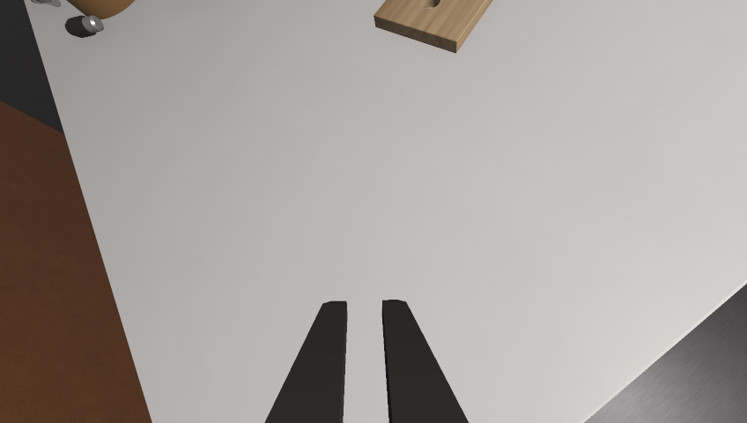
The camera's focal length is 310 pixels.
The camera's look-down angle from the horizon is 67°.
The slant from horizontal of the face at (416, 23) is 2°.
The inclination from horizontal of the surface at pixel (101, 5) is 85°.
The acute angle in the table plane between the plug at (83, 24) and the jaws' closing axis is 2°.
